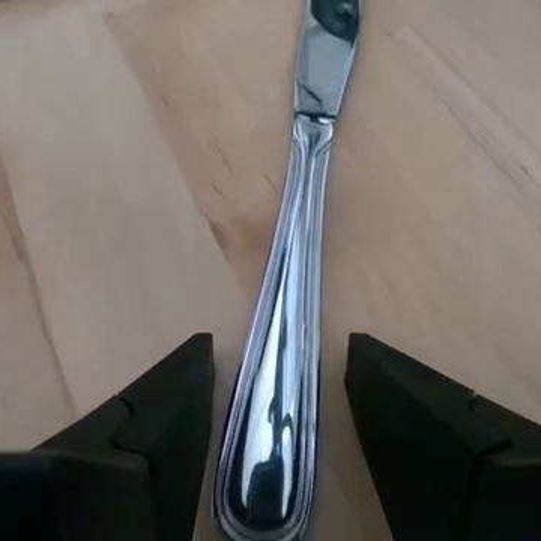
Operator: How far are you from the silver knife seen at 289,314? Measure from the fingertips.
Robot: ~11 mm
